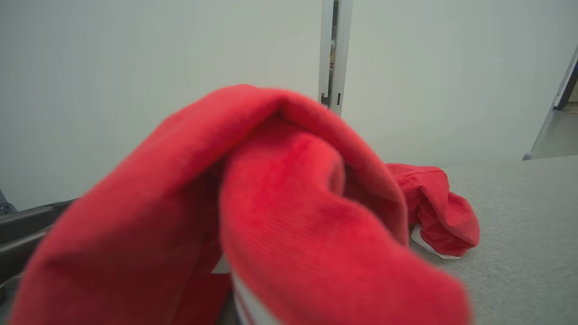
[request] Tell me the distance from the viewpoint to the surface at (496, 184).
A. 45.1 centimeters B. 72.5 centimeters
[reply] A
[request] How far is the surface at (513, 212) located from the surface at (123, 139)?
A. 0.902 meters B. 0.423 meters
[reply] A
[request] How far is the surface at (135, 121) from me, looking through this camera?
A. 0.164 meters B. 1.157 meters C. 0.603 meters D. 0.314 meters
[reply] C
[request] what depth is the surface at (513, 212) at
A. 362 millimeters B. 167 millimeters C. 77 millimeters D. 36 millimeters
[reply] A
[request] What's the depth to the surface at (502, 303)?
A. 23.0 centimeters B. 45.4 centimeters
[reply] A
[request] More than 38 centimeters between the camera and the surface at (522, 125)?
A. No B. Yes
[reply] B
